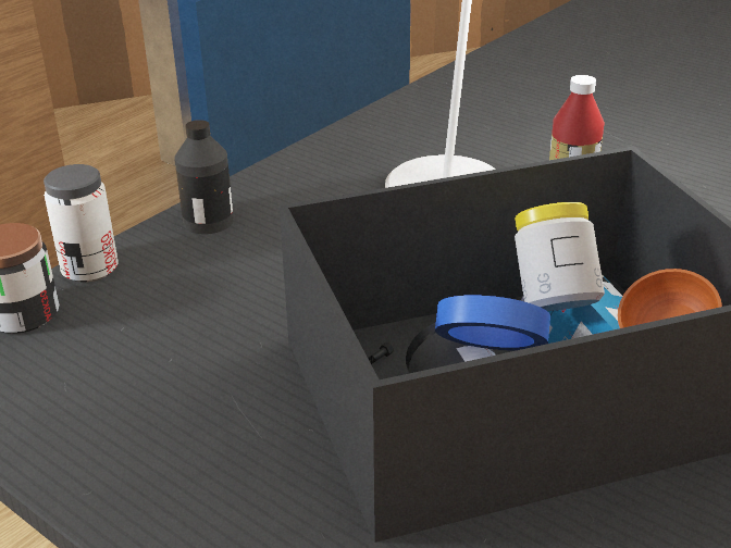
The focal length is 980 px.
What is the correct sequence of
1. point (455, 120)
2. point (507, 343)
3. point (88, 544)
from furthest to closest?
point (455, 120) > point (507, 343) > point (88, 544)

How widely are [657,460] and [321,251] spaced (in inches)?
15.14

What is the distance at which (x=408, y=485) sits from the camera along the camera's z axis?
81.0cm

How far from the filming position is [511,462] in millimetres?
835

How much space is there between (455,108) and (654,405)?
1.879 feet

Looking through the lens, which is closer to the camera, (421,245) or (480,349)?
(480,349)

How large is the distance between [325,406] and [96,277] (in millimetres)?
391

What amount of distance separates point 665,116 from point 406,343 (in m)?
0.72

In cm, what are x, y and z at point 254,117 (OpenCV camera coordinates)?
(-28.5, -39.9, 250.0)

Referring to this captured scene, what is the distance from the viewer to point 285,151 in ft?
4.82

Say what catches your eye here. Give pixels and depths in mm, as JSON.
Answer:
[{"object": "jar", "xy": [81, 222], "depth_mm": 1128}, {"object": "bottle", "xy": [203, 182], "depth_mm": 1229}]

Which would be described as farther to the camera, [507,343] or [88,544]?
[507,343]

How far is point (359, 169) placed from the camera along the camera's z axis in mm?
1418

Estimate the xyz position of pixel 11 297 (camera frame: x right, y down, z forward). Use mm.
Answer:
(-386, 26, 1059)

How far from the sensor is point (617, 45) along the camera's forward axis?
182.2 centimetres

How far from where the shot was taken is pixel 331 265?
103.0 cm

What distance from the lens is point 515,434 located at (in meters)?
0.82

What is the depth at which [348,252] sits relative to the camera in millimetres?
1028
